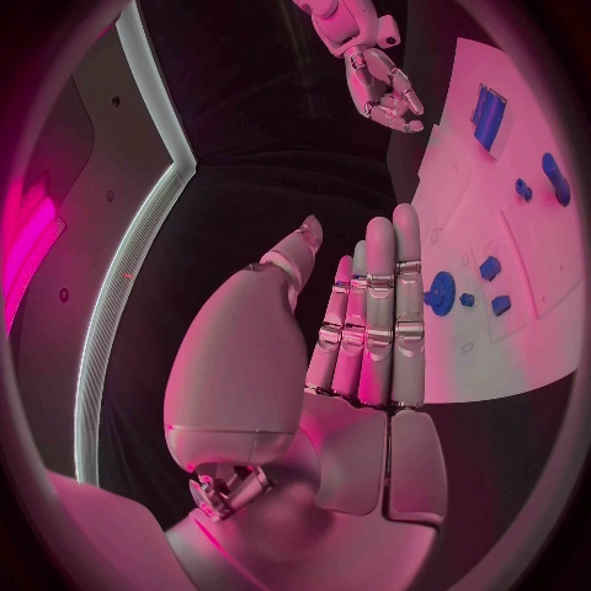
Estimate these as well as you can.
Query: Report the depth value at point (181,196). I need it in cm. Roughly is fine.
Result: Around 121cm.
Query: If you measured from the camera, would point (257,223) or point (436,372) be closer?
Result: Point (436,372).
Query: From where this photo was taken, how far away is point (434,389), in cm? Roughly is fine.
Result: Around 21cm.
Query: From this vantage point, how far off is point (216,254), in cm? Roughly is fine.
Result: Around 85cm.
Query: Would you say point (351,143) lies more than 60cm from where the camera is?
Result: Yes.
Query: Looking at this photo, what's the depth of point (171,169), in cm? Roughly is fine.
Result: Around 112cm.
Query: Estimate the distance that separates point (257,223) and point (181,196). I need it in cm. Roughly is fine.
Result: Around 101cm.
